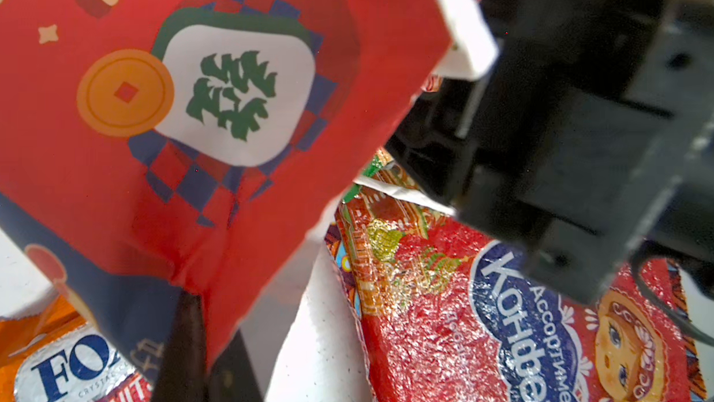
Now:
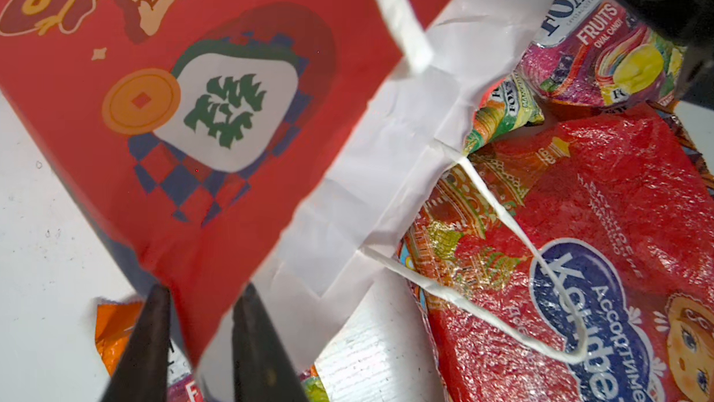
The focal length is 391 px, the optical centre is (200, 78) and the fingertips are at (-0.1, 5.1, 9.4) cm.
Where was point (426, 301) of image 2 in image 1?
[360, 304]
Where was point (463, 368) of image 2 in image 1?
[395, 377]
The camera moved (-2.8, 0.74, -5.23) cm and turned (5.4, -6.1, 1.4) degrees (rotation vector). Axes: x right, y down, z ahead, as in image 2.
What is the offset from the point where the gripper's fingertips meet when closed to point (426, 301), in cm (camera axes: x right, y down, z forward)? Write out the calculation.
Match in image 1: (360, 304)
Lens distortion: small
Without the rotation = (360, 304) rotated by (-5.4, 6.1, -1.4) degrees = (430, 366)
Parallax in y = 366 − 301 = 65 px
Pixels from centre = 366 − 78 = 288 px
Depth = (focal length × move down − pixels from centre × move ahead) ÷ parallax = (391 × 0.74 − 288 × (-5.23)) ÷ 65 = (289.34 − (-1506.24)) ÷ 65 = 1795.58 ÷ 65 = 27.6 cm
Right of the camera ≈ 16.0 cm
Down from the camera ≈ 14.7 cm
Offset = (right, down, depth) − fingertips = (16.0, 14.7, 27.6) − (-0.1, 5.1, 9.4) = (16.1, 9.6, 18.2) cm
Between the fingers? no
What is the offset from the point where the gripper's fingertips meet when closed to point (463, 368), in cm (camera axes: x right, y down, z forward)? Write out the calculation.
Match in image 1: (395, 377)
Lens distortion: small
Without the rotation = (395, 377) rotated by (-5.4, 6.1, -1.4) degrees = (479, 457)
Parallax in y = 457 − 368 = 89 px
Pixels from centre = 457 − 78 = 379 px
Depth = (focal length × move down − pixels from centre × move ahead) ÷ parallax = (391 × 0.74 − 379 × (-5.23)) ÷ 89 = (289.34 − (-1982.17)) ÷ 89 = 2271.51 ÷ 89 = 25.5 cm
Right of the camera ≈ 17.2 cm
Down from the camera ≈ 17.8 cm
Offset = (right, down, depth) − fingertips = (17.2, 17.8, 25.5) − (-0.1, 5.1, 9.4) = (17.3, 12.7, 16.1) cm
Between the fingers? no
